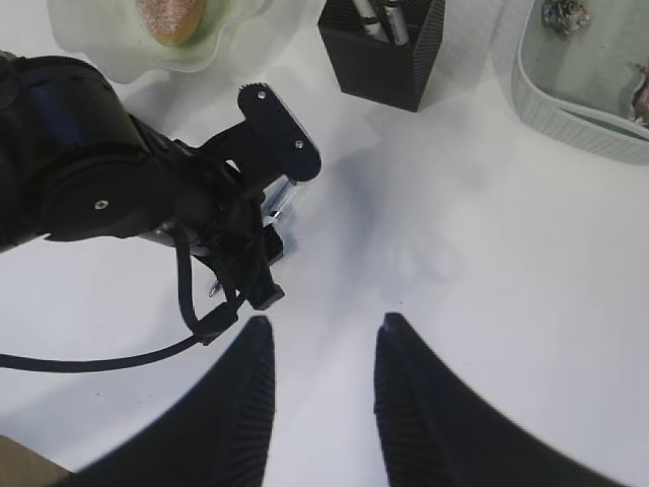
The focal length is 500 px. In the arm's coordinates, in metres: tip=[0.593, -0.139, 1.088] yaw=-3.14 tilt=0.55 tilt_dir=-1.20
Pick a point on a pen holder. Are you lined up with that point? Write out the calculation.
Pen holder: pixel (379, 71)
Going straight down, the gripper lands at: (390, 282)
Offset right in the image ~ -0.004 m
Offset up in the image ~ 0.163 m
Image right, in the arm's axes = (cos(yaw), sin(yaw)) = (cos(-3.14), sin(-3.14)) = (-1.000, -0.002)
Image up, in the arm's axes = (-sin(yaw), cos(yaw)) = (0.002, -1.000)
Move = offset right * image right + offset up * image up = -0.004 * (-1.000, -0.002) + 0.163 * (0.002, -1.000) = (0.004, -0.163) m
Target = tip + move = (0.593, -0.139) + (0.004, -0.163) = (0.597, -0.302) m
Distance to move = sqrt(0.004**2 + (-0.163)**2) = 0.163 m
Lined up (within 0.02 m)? 0.163 >= 0.02, so no
